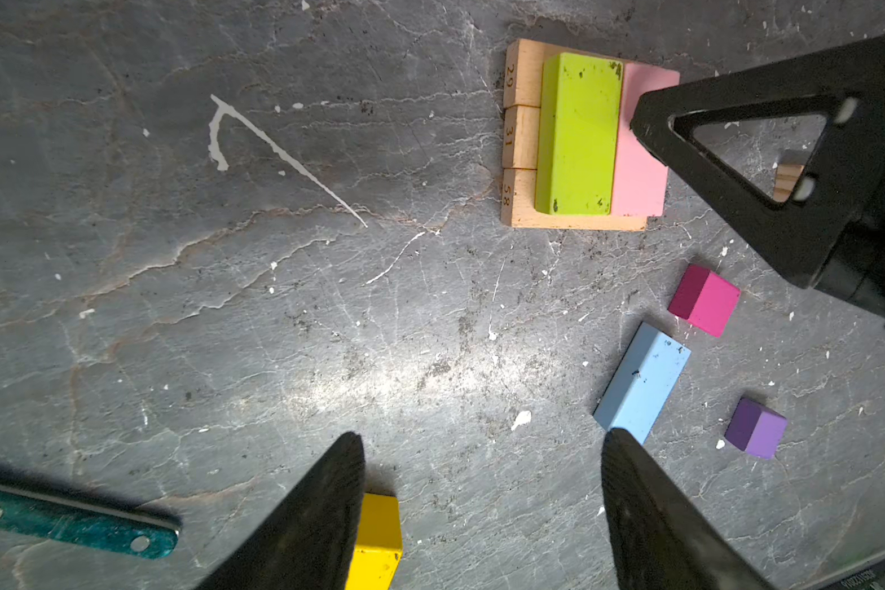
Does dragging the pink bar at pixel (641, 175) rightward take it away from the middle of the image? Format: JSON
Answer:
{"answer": "yes"}
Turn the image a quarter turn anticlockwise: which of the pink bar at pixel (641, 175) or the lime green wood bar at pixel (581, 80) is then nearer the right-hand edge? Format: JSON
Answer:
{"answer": "the pink bar"}
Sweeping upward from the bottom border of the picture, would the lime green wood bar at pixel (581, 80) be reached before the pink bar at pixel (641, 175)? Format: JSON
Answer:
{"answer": "no"}
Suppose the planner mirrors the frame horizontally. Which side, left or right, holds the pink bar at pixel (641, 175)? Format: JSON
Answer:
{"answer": "left"}
